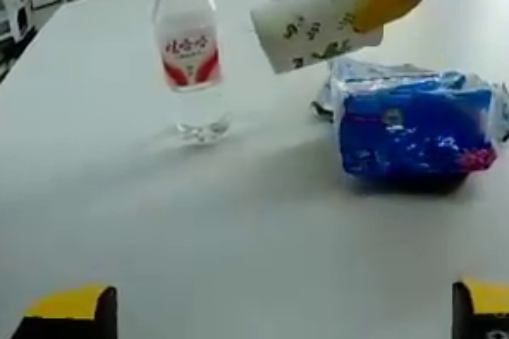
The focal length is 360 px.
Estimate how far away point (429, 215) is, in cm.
24.9
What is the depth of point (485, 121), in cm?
26.5
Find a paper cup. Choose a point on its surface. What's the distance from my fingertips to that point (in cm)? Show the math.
Where the fingertips would meet: at (278, 269), depth ≈ 12.4 cm
Paper cup: at (305, 24), depth ≈ 23.2 cm
Ahead = object depth - fingertip depth = 23.2 - 12.4 = 10.8 cm
Right of the fingertips ≈ 1.6 cm
Down from the fingertips ≈ -11.9 cm
Total distance = √(ahead² + right² + down²) = √(10.8² + 1.6² + (-11.9)²) = 16.1 cm
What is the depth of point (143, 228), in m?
0.250
